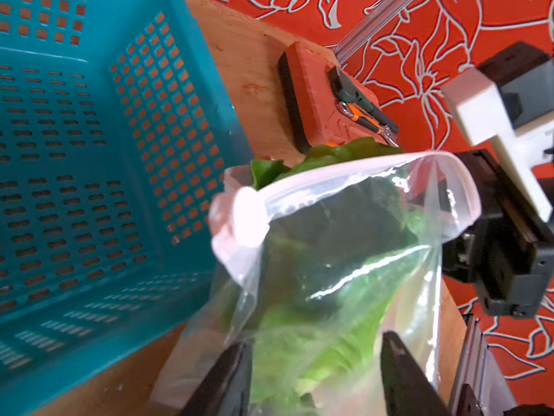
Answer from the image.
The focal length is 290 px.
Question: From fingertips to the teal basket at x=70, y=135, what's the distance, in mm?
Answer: 254mm

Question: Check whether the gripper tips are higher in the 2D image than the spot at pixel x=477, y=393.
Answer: yes

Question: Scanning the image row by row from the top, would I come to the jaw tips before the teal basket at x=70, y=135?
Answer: no

